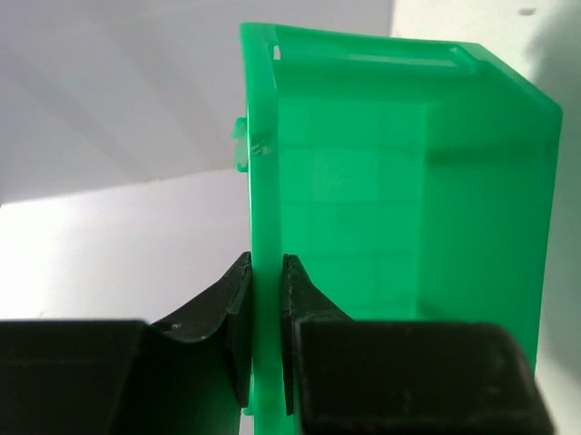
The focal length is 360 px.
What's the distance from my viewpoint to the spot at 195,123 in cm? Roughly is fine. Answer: 65
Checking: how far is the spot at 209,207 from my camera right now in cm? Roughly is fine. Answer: 77
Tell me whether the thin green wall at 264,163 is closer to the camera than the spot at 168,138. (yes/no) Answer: yes
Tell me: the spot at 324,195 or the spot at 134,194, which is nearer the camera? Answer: spot at 324,195
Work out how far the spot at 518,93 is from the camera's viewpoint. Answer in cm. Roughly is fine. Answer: 15
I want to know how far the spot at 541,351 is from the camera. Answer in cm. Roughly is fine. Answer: 21
